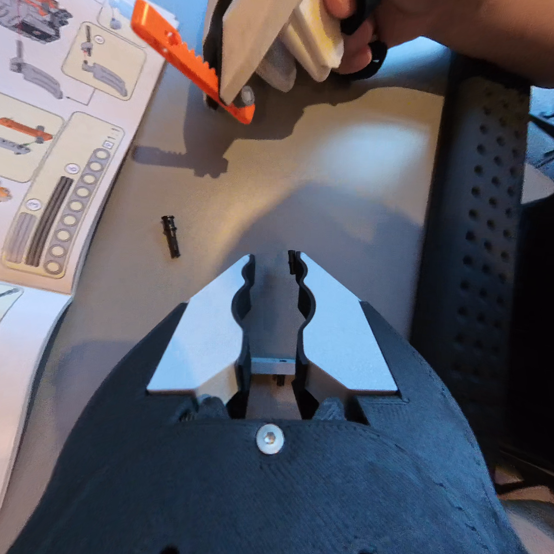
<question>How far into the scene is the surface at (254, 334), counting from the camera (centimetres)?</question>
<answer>That's 15.4 centimetres.</answer>
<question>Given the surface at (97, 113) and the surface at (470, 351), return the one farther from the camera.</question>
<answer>Looks like the surface at (470, 351).</answer>
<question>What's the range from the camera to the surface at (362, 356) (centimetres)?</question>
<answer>Looks like 7.2 centimetres.</answer>
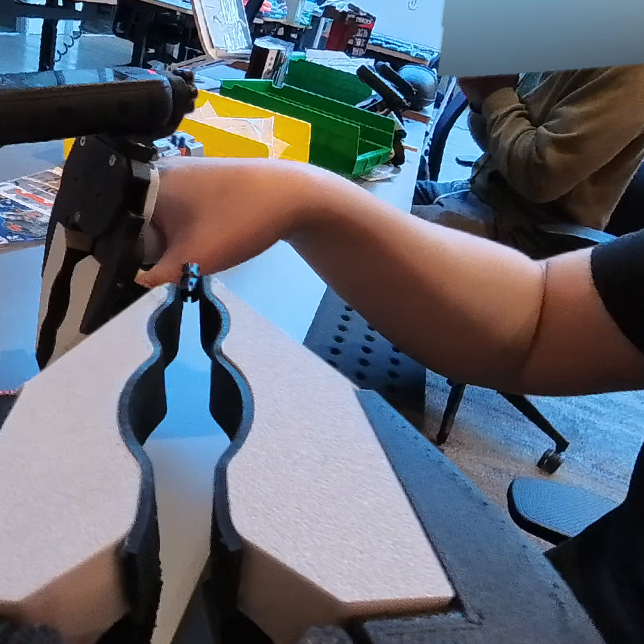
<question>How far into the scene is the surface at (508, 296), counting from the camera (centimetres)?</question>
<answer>That's 40.3 centimetres.</answer>
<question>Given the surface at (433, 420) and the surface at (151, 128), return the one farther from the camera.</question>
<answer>Looks like the surface at (433, 420).</answer>
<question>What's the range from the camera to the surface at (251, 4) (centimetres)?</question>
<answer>Looks like 441.6 centimetres.</answer>
